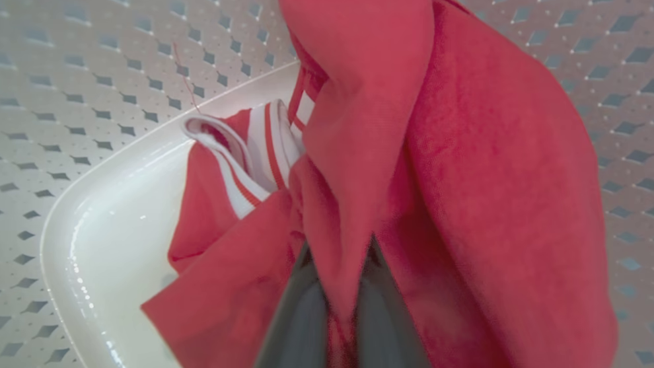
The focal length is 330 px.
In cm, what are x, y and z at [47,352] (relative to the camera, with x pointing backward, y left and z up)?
(-14.9, 12.9, -7.8)

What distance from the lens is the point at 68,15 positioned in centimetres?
9.2

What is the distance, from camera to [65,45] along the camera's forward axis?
10.0 centimetres

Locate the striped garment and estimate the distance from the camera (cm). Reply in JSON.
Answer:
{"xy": [255, 145], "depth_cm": 17.1}

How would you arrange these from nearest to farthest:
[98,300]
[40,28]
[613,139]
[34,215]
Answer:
[40,28]
[613,139]
[34,215]
[98,300]

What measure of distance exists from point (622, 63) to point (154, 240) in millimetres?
217

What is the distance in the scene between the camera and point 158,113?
0.504 feet

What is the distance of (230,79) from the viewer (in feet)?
0.511

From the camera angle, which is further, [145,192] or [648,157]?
[145,192]

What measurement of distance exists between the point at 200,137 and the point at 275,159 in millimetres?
38

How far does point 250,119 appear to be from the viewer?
0.173 meters

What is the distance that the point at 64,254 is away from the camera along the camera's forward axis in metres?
0.168

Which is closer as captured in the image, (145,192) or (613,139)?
(613,139)

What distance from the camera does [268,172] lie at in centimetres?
16.8

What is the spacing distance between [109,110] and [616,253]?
0.729 feet

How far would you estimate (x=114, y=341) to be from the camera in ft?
0.561

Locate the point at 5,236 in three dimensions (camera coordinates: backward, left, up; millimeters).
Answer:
(-142, 139, -23)

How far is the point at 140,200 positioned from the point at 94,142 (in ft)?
0.129
